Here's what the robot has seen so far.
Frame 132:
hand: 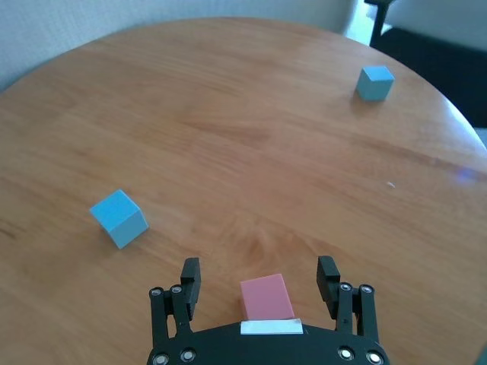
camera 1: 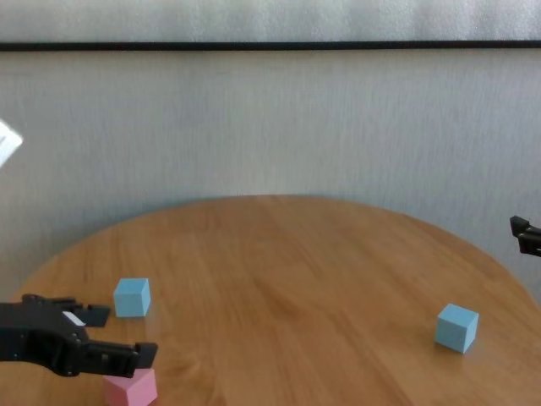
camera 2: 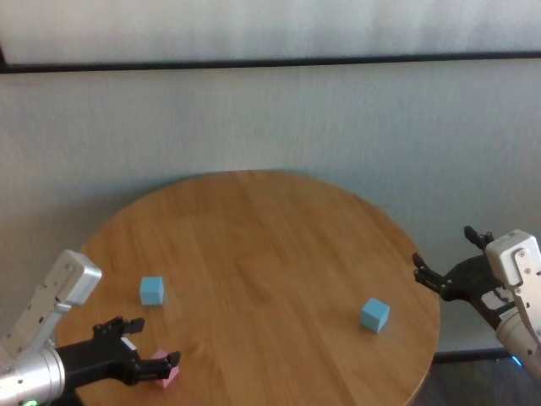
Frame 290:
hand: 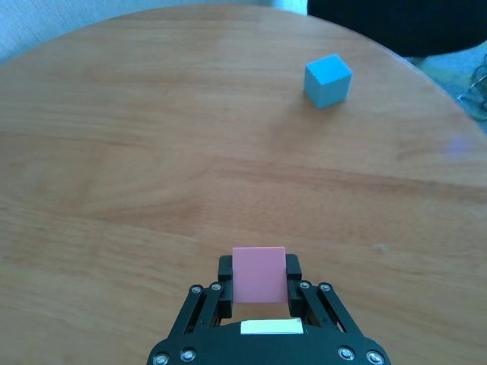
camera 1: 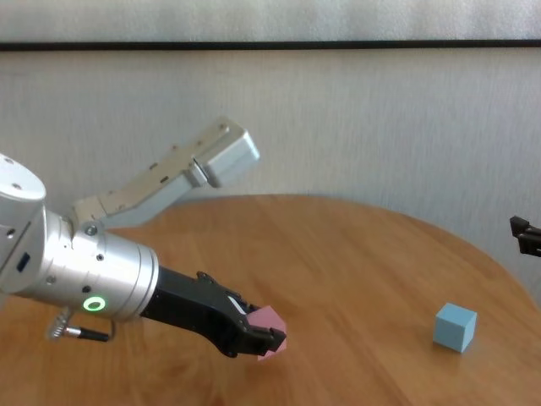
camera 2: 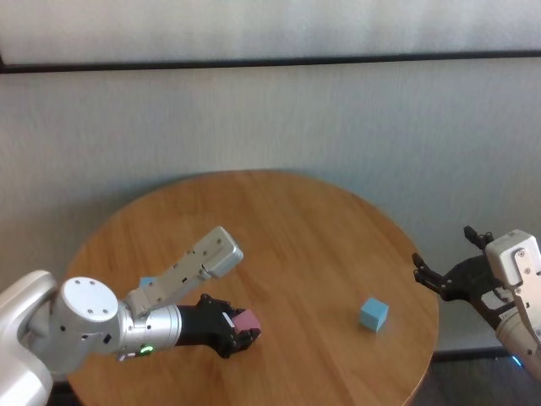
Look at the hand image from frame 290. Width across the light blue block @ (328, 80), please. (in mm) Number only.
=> 46
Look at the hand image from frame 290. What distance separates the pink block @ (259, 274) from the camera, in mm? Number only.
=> 161
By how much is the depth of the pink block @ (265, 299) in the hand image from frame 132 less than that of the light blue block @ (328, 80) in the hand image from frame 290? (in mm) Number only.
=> 57
